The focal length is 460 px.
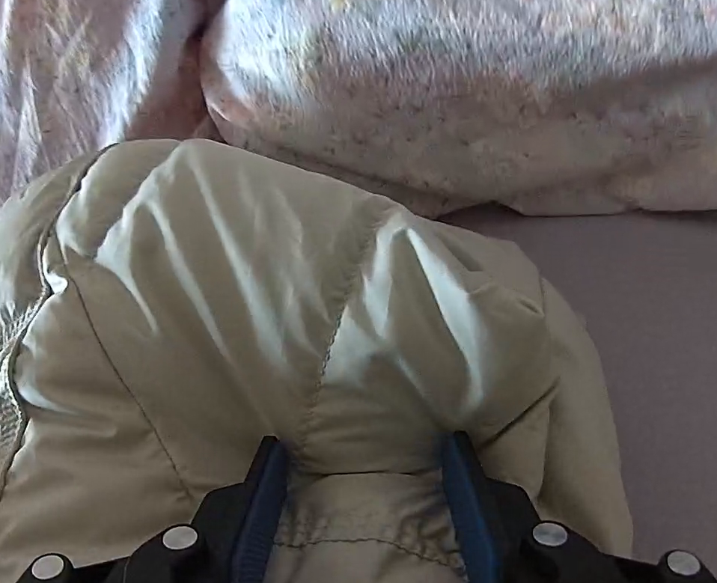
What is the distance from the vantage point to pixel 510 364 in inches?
4.14

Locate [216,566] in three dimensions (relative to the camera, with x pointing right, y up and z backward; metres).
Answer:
(-0.025, -0.046, -0.067)

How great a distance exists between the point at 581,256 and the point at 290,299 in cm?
14.7

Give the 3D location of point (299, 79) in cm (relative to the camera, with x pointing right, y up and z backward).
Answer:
(-3.2, 11.8, -23.8)

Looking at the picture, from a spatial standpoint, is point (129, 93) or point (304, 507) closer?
point (304, 507)

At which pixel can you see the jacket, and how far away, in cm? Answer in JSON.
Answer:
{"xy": [293, 313], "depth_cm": 11.3}

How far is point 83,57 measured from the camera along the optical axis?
24.8cm

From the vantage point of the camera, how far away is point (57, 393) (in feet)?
0.353

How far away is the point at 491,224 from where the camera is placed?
8.72 inches

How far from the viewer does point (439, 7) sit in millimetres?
198

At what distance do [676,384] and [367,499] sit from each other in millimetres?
135

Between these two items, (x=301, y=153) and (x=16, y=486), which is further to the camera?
(x=301, y=153)

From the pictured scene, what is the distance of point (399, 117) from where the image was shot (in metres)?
0.237

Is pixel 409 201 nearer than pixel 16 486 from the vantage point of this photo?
No

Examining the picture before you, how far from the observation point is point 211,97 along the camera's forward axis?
0.271 meters

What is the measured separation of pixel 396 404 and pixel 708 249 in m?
0.179

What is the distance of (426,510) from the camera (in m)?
0.101

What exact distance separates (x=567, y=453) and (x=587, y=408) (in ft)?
0.051
